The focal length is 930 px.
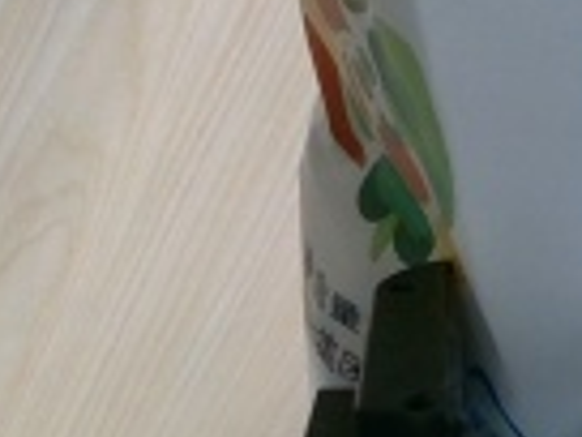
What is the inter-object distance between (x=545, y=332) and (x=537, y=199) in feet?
0.044

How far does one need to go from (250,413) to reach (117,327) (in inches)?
6.10

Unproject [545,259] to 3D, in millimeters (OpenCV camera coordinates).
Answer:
(23, 4, 82)

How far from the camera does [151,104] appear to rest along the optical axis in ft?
0.953

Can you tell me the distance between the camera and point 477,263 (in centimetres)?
9.0

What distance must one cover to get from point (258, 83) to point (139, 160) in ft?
0.170

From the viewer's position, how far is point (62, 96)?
26.3 cm

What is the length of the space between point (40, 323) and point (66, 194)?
0.160ft

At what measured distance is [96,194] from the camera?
0.294m

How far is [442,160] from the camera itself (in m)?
0.089

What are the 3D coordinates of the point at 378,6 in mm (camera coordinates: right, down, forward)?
(9, -20, 89)

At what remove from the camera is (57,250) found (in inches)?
11.68

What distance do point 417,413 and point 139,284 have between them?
270mm

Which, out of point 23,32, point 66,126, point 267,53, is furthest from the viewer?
point 267,53

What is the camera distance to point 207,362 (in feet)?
1.351

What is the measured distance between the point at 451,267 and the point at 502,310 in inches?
0.43

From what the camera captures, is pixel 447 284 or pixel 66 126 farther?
pixel 66 126

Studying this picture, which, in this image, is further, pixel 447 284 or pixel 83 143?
pixel 83 143

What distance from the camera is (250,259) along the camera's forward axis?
15.33 inches

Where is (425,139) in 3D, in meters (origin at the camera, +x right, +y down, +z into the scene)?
(0.013, -0.008, 0.091)

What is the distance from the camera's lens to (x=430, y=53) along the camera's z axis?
0.084 m

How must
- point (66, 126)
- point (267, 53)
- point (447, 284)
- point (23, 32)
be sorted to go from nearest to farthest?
point (447, 284), point (23, 32), point (66, 126), point (267, 53)
